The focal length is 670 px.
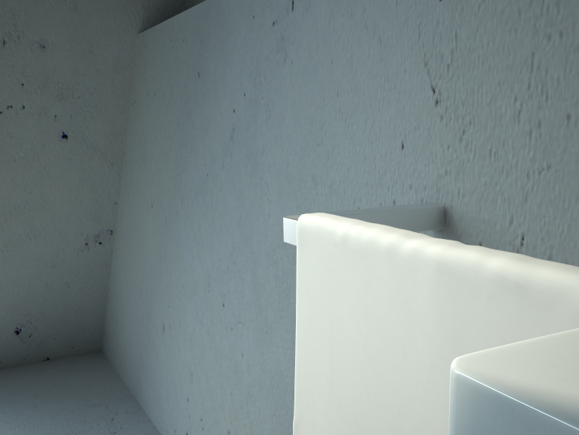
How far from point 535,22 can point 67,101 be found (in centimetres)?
159

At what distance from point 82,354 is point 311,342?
7.82 ft

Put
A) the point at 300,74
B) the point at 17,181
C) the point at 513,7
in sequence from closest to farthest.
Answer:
the point at 513,7, the point at 300,74, the point at 17,181

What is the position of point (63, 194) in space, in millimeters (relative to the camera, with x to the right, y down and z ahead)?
(-753, -78, 2195)

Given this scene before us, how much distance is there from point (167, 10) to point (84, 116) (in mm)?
415

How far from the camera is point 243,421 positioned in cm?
144

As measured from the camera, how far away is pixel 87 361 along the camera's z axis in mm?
2750

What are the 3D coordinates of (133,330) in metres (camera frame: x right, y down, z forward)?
(-0.55, 0.39, 2.30)

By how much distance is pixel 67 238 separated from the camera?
2340mm

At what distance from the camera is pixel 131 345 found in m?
2.35

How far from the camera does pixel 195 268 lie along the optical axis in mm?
1638

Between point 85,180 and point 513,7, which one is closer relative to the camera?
point 513,7

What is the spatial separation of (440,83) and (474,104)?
63mm

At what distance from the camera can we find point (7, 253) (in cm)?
228

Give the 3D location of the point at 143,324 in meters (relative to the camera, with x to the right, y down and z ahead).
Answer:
(-0.48, 0.35, 2.16)

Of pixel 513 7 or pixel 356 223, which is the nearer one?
pixel 356 223

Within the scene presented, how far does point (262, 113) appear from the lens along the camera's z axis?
1222mm

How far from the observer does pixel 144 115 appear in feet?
6.30

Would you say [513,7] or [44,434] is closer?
[513,7]

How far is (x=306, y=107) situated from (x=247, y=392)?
0.65m

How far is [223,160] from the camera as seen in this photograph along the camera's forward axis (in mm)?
1412

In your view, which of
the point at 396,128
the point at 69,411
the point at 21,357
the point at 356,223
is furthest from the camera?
the point at 21,357

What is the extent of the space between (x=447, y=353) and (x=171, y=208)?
4.42 ft
